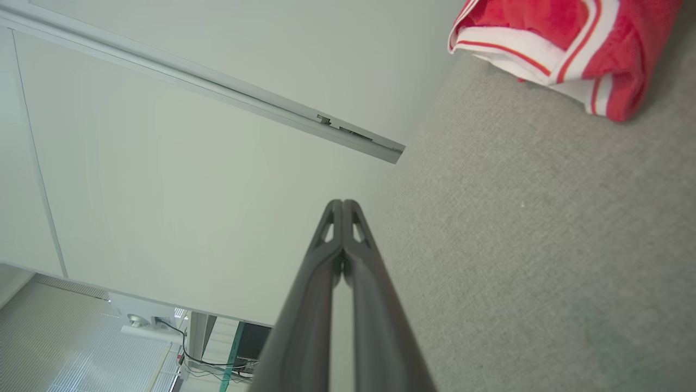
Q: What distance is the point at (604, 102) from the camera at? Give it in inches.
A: From the viewpoint of this photo, the point at (604, 102) is 5.5 inches away.
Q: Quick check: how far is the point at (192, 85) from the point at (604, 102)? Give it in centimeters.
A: A string stretched from the point at (192, 85) to the point at (604, 102) would measure 75.5 centimeters.
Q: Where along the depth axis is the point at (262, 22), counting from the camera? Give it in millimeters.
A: The point at (262, 22) sits 574 millimeters from the camera.
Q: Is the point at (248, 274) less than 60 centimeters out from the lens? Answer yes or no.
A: No.
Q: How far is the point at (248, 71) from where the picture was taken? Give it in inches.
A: The point at (248, 71) sits 25.0 inches from the camera.
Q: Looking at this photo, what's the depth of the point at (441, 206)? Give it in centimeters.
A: The point at (441, 206) sits 27.0 centimeters from the camera.
